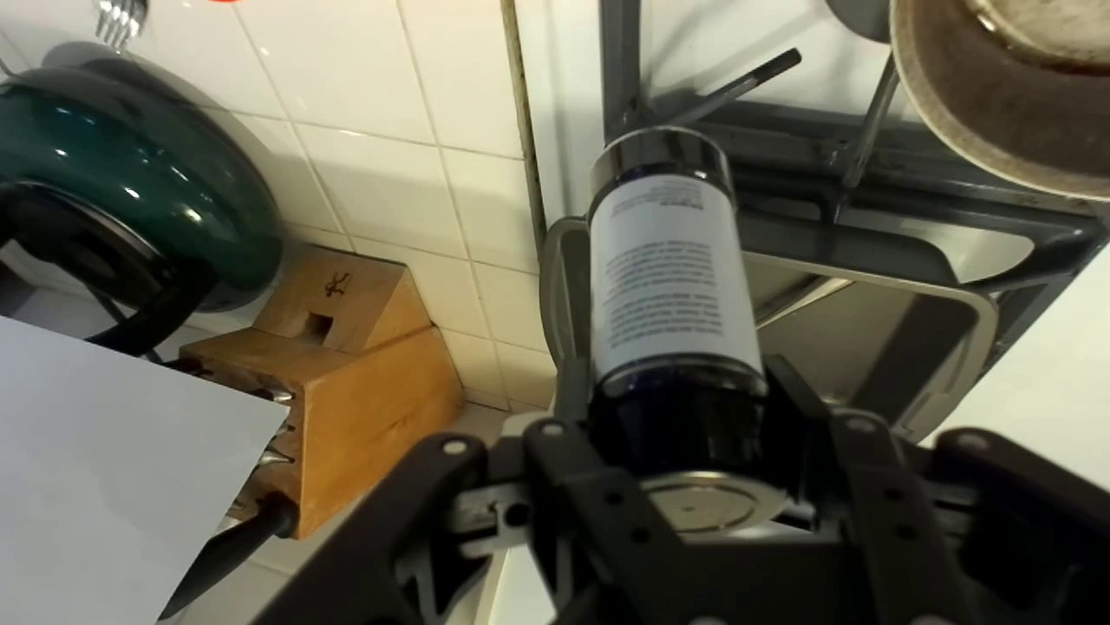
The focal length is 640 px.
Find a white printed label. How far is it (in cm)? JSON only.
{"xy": [672, 302], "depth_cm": 14.8}
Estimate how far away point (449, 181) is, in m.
0.432
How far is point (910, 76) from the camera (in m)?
0.204
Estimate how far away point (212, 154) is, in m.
0.446
